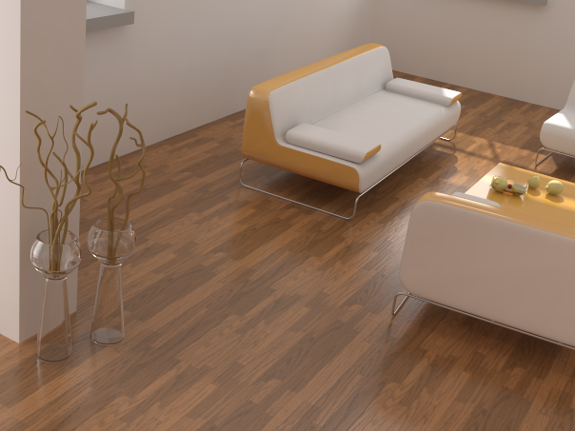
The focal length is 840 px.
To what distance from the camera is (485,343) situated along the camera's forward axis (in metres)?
4.03

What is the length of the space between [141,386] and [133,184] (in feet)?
6.80

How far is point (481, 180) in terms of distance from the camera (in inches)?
220

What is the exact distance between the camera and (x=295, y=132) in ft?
17.0

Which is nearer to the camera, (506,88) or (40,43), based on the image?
(40,43)

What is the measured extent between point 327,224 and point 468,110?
10.2 feet

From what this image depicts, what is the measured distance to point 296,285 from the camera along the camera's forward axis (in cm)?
430

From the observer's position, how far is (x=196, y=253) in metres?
4.48

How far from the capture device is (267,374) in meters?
3.57

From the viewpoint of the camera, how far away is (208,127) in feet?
20.9

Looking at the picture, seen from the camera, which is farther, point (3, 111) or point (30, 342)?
point (30, 342)

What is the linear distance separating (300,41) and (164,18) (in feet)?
6.80

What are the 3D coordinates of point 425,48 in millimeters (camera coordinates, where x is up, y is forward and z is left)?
(1672, 8486, -1376)

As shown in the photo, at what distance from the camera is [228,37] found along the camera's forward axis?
6354 mm

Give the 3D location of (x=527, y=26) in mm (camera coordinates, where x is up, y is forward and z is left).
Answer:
(1768, 7933, -2236)

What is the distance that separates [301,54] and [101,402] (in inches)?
190

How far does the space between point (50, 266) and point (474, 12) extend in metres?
6.00

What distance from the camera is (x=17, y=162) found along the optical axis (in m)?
3.20

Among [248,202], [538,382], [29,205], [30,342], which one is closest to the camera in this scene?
[29,205]

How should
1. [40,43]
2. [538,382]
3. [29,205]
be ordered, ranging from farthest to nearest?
1. [538,382]
2. [29,205]
3. [40,43]

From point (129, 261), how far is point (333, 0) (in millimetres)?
4267

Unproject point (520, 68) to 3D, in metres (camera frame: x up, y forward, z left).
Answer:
(1.40, 8.10, -2.21)
